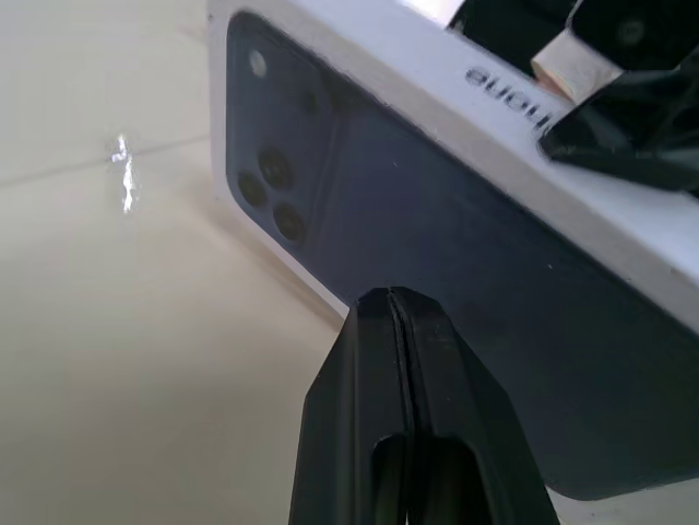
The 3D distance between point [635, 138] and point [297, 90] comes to 8 centimeters.
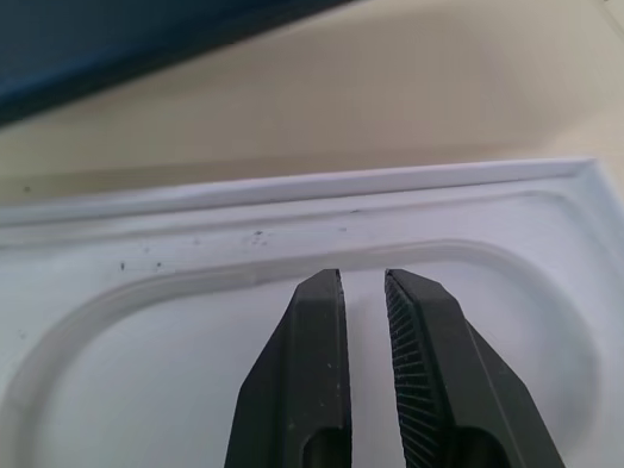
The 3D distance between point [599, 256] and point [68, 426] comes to 14 centimeters.
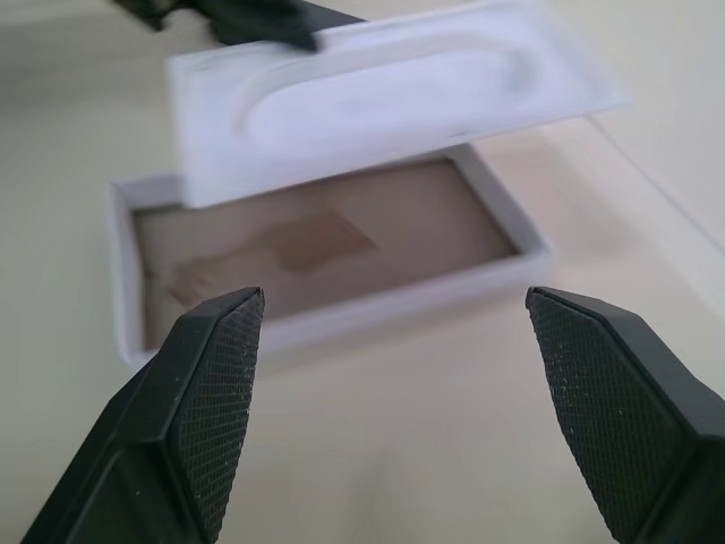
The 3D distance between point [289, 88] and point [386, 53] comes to 5 centimeters.
